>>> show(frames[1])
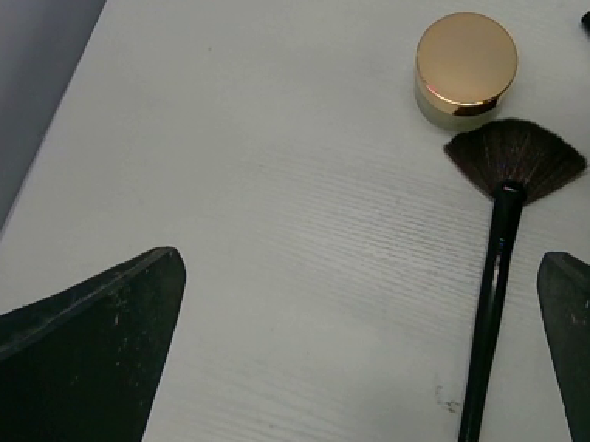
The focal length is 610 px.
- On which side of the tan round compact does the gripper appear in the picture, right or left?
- Left
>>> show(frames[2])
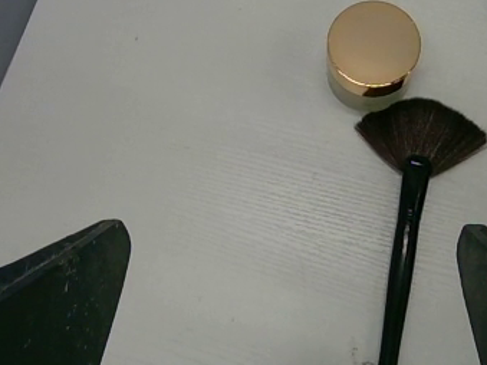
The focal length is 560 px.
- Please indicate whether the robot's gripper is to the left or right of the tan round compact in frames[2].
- Left
